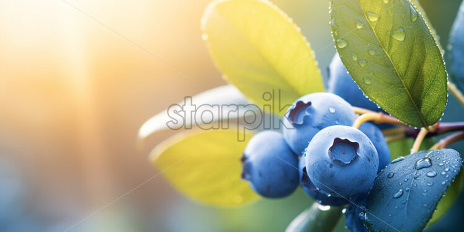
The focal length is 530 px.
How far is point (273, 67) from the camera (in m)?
0.128
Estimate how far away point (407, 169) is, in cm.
9.3
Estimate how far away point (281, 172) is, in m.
0.115
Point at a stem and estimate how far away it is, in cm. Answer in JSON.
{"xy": [376, 119], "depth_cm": 10.6}
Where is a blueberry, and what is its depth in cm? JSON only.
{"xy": [342, 161], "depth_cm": 9.3}
